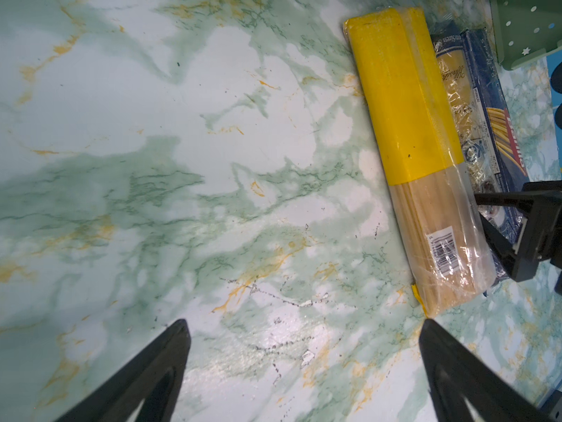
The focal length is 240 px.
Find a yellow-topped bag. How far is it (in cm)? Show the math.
Pixel: (390, 41)
Edge pixels: (384, 169), (460, 148)
Size in pixels = √((460 - 384)² + (169 - 148)²) = 79 px
Real size ≈ 7.3 cm
Distance = focal length · real size / size in pixels = 240 · 7.3 / 79 = 22.2 cm
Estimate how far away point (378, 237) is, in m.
0.216
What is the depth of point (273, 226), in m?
0.166
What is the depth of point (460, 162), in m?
0.216
